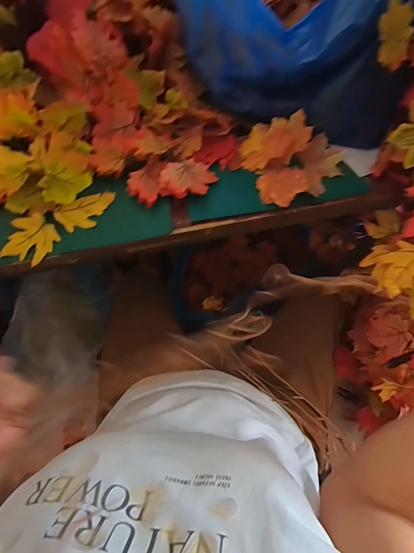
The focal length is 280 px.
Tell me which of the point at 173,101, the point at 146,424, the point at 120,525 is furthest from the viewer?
the point at 173,101

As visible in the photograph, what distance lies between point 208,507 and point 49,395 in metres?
0.61

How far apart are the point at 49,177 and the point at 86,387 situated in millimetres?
537

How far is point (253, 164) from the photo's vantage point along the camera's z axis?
1.731 feet

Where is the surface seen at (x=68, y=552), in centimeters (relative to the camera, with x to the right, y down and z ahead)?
(-9.3, 18.4, 18.8)

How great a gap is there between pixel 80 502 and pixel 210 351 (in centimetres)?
36.0

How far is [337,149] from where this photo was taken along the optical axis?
0.53m

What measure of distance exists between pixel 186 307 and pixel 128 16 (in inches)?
30.72

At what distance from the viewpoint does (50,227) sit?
0.48 meters

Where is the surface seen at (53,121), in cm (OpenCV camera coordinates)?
(-27.5, -27.7, 50.6)

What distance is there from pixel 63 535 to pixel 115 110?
24.10 inches

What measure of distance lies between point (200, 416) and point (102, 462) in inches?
5.20

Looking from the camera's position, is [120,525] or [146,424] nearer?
[120,525]

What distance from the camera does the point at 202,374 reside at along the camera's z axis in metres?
0.52

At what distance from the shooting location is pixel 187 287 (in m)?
0.97

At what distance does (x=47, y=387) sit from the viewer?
0.69 metres

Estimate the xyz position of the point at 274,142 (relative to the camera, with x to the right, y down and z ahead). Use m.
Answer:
(0.121, -0.241, 0.510)

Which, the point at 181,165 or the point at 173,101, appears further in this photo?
the point at 173,101

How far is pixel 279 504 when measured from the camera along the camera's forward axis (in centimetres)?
21.3

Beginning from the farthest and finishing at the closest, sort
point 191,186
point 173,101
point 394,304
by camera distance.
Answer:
point 394,304 > point 173,101 > point 191,186

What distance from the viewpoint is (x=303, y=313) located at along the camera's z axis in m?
0.64

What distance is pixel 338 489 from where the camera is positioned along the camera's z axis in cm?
28.6

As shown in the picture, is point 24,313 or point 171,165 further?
point 24,313
